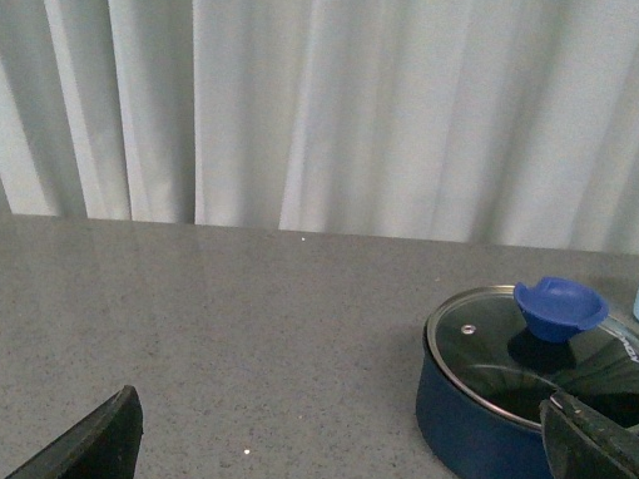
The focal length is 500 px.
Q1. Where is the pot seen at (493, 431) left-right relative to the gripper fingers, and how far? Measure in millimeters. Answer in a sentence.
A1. The arm's lateral step to align the jaws with the pot seen at (493, 431) is 124 mm to the right.

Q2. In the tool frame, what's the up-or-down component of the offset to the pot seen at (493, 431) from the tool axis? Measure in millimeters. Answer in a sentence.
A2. In the gripper's frame, the pot seen at (493, 431) sits relative to its pointing line, up or down, at 168 mm down.

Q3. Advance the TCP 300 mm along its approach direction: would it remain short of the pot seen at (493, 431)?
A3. nope

